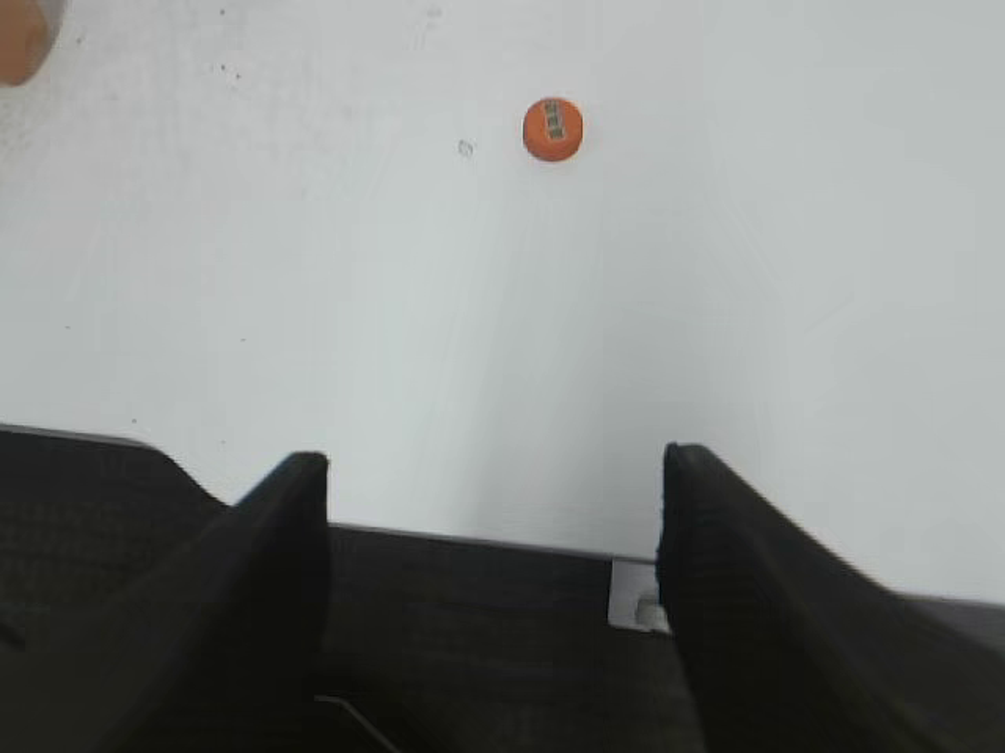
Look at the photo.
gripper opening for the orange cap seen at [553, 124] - 0.03 m
